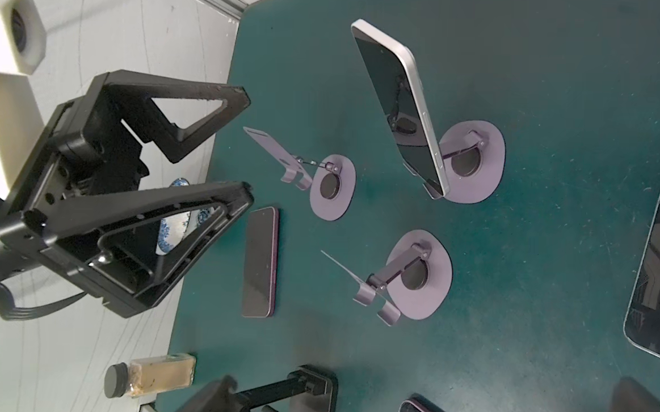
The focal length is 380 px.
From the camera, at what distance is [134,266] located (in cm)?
23.0

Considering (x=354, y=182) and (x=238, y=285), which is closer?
(x=354, y=182)

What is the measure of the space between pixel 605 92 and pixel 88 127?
37.5 cm

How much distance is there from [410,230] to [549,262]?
155mm

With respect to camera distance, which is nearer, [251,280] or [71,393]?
[251,280]

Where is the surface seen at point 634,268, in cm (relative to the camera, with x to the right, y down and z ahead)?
(23.6, 4.7, 25.6)

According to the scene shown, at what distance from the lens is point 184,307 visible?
2.529ft

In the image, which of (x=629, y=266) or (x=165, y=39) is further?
(x=165, y=39)

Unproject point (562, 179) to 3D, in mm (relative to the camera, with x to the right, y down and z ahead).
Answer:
(209, -21, 307)

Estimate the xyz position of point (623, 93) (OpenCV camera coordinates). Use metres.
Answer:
(0.251, -0.090, 0.279)

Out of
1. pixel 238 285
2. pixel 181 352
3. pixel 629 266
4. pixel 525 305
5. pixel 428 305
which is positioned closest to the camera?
pixel 629 266

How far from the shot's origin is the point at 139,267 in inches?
9.12

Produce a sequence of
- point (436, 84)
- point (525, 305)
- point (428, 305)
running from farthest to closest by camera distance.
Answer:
point (436, 84), point (428, 305), point (525, 305)

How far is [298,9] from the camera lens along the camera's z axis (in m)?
0.686

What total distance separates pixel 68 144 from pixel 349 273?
0.315 metres

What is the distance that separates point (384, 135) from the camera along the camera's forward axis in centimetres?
47.8

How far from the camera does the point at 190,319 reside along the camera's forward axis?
29.37 inches

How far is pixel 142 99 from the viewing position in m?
0.269

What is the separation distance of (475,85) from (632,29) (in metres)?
0.153

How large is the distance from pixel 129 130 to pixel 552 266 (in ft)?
1.082

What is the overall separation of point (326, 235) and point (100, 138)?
0.315m

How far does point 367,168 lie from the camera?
0.492m

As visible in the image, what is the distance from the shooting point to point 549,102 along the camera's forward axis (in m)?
0.326
